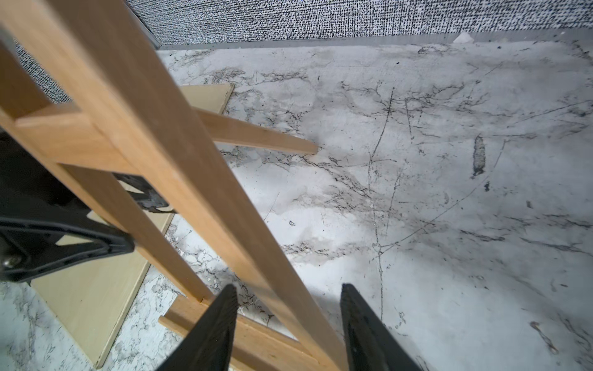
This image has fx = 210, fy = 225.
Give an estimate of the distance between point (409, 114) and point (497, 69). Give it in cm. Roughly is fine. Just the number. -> 10
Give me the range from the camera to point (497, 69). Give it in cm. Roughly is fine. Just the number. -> 24
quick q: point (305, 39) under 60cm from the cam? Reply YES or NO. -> YES.
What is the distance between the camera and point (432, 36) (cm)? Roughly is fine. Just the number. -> 29
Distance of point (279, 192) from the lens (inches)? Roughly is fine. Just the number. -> 11
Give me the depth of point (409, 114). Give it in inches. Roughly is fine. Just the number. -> 10
